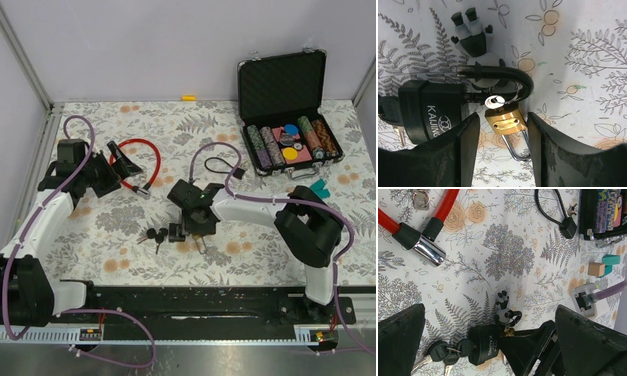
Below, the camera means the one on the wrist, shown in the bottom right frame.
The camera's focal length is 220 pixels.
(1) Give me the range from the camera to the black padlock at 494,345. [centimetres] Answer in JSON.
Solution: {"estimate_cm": 34.3}
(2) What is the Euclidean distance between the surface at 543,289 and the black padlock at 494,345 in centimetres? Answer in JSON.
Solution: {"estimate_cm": 17.1}
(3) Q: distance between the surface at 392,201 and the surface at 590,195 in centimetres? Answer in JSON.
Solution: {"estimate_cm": 40.5}
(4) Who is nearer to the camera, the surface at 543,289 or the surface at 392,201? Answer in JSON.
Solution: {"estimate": "surface at 392,201"}
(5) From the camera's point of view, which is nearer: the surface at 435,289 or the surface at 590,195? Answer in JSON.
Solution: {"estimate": "surface at 435,289"}
